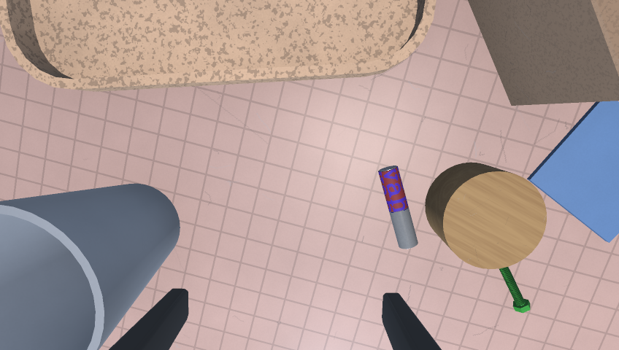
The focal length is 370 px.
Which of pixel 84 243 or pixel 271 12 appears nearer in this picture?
pixel 84 243

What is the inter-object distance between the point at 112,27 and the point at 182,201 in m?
0.098

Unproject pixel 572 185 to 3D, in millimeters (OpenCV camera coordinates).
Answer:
(138, 6, 192)

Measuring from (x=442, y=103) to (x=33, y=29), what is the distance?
21.7cm

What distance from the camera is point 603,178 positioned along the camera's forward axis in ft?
0.626

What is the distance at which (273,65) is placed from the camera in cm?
18.9

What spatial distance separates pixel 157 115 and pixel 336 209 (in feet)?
0.363

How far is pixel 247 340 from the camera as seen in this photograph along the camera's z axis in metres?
0.219

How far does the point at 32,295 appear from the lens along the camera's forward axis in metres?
0.161

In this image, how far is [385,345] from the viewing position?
8.47 inches

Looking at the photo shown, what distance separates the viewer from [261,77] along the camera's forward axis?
6.90 inches

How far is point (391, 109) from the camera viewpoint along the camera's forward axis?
193 mm

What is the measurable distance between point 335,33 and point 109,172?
145mm

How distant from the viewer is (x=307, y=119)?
0.196m

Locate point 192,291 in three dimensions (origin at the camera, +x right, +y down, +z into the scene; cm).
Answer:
(-6.9, 6.8, 21.5)

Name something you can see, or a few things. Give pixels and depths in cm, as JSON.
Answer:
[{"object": "battery", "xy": [398, 207], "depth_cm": 19.1}, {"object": "cup", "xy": [104, 246], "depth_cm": 12.9}, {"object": "cylinder", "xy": [486, 214], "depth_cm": 16.8}, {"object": "tile", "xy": [587, 170], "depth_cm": 19.1}, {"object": "bolt", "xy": [514, 292], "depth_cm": 20.0}]

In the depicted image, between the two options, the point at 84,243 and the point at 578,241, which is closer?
the point at 84,243

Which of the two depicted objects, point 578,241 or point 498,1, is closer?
point 498,1
